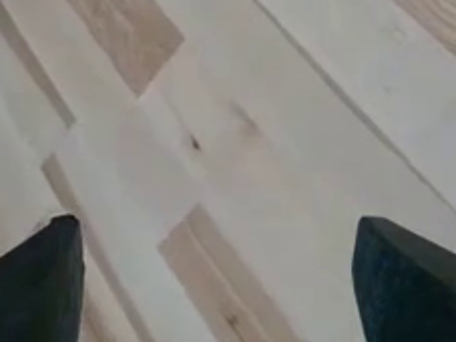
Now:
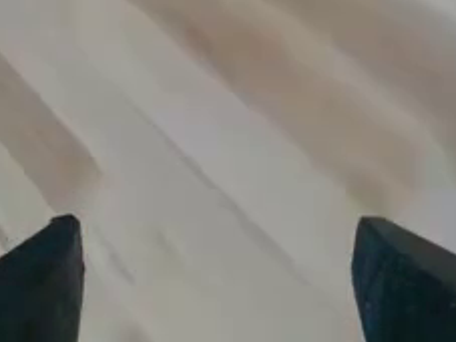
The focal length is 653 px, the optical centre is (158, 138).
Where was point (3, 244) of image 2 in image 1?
[62, 116]
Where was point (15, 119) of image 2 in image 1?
out of view
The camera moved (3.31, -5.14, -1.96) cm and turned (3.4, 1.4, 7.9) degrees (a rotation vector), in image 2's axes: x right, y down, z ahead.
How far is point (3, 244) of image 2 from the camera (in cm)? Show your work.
Same point in image 1: (62, 116)
Lens distortion: small
Without the rotation = (62, 116) rotated by (-3.4, -1.4, -7.9) degrees = (46, 169)
Shift in y = 169 - 244 = -75 px
Pixels from centre = 169 - 138 = 31 px
Depth = (focal length · move down - pixels from centre · move ahead) / shift = (653 · (-5.14) - 31 · (-1.96)) / (-75) = (-3356.42 - (-60.76)) / (-75) = -3295.66 / (-75) = 43.9 cm
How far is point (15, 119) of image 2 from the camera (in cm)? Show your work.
Same point in image 1: out of view, so can't triangulate
Estimated depth ≈ 43.5 cm
